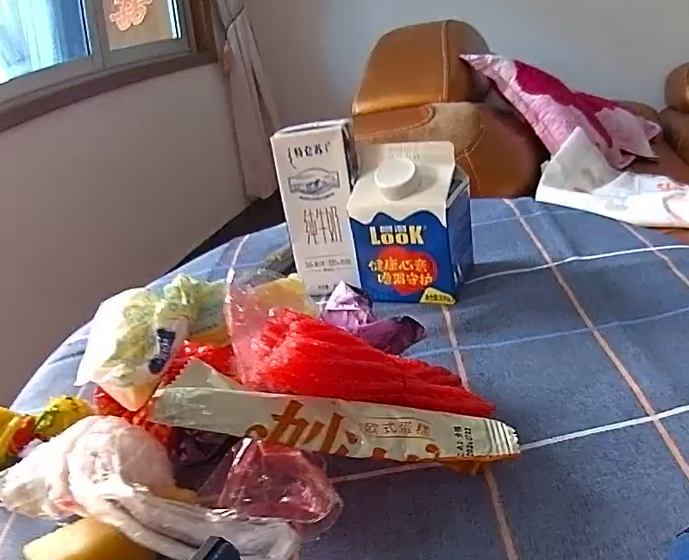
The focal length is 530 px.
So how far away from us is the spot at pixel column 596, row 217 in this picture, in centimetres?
45 cm.
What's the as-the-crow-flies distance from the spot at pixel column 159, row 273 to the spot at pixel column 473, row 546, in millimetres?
1967 mm.
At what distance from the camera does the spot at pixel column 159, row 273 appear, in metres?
1.99 m.
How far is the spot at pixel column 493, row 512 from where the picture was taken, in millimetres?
202 mm.
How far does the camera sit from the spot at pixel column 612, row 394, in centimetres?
25 cm.
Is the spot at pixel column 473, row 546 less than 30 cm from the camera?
Yes.
